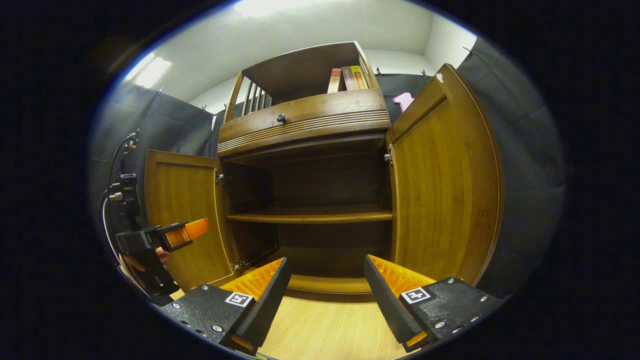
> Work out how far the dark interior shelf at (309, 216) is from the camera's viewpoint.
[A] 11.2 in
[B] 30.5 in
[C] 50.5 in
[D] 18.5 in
[D] 18.5 in
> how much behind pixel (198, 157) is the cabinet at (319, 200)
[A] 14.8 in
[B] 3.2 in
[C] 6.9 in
[A] 14.8 in
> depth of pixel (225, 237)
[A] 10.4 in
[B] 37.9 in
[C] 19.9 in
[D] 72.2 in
[C] 19.9 in
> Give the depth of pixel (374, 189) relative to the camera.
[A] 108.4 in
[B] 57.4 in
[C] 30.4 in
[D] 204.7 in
[C] 30.4 in
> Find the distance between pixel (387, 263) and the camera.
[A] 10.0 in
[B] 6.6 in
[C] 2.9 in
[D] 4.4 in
[D] 4.4 in
